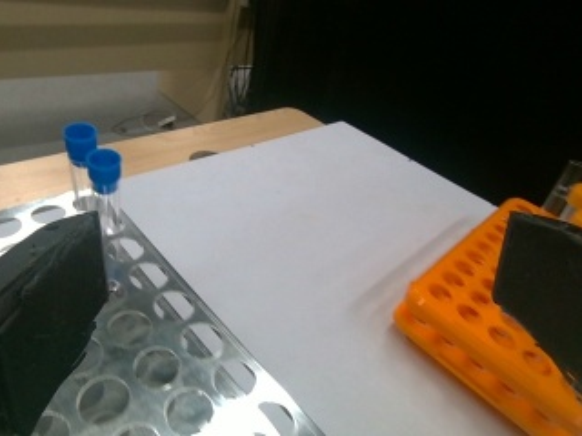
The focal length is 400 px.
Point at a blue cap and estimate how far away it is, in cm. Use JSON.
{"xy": [104, 158], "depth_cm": 19.3}
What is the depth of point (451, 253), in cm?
31.5
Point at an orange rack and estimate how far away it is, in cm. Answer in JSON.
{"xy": [450, 317], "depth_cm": 25.9}
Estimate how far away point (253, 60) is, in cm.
146.7
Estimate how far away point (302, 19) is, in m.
1.346
